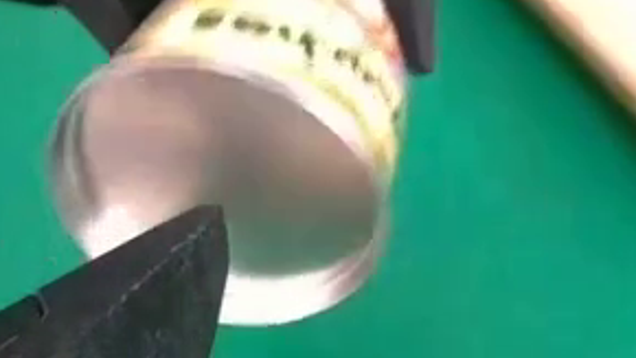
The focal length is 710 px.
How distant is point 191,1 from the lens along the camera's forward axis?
0.142 metres

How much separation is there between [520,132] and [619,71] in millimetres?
60

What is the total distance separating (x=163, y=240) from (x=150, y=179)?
0.053 metres

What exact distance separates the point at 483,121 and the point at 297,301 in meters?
0.245

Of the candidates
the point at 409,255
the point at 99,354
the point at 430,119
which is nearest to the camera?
the point at 99,354

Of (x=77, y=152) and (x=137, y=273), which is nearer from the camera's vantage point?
(x=137, y=273)

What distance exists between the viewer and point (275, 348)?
1.000 ft

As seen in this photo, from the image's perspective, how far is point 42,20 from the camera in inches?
16.96

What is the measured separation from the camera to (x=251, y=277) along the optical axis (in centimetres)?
15.7

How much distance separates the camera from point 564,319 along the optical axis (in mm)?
309

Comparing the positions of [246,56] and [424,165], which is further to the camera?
[424,165]

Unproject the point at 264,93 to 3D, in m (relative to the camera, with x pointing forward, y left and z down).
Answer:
(0.129, 0.009, -0.015)

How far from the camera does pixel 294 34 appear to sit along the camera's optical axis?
0.136 m

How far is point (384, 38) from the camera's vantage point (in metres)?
0.156

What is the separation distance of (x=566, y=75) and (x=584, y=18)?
0.142 feet

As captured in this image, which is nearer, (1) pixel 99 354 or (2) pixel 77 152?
(1) pixel 99 354

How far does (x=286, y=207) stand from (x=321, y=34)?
0.035m

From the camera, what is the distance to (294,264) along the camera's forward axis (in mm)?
153

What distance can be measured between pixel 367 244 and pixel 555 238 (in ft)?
0.706

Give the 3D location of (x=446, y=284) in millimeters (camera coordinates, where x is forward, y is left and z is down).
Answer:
(320, -58, 47)

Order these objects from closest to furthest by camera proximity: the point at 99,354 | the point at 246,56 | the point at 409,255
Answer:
1. the point at 99,354
2. the point at 246,56
3. the point at 409,255

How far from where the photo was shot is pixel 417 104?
0.388 meters

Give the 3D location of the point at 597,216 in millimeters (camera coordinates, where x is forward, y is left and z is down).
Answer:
(340, -137, 18)
